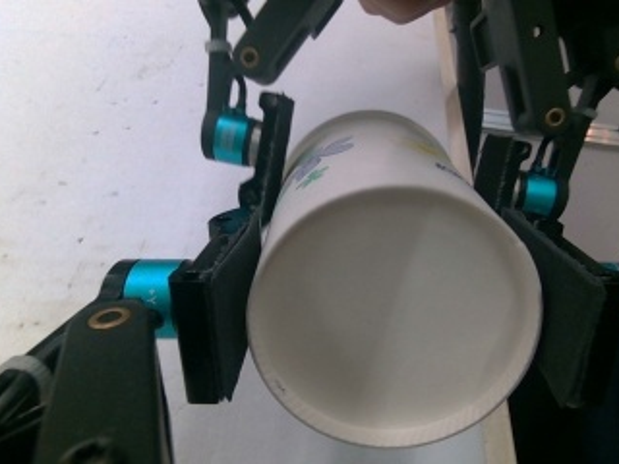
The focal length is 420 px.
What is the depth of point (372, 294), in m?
0.076
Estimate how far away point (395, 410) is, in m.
0.082
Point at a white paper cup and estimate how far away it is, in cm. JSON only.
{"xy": [395, 300], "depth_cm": 7.7}
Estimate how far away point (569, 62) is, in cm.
12.6
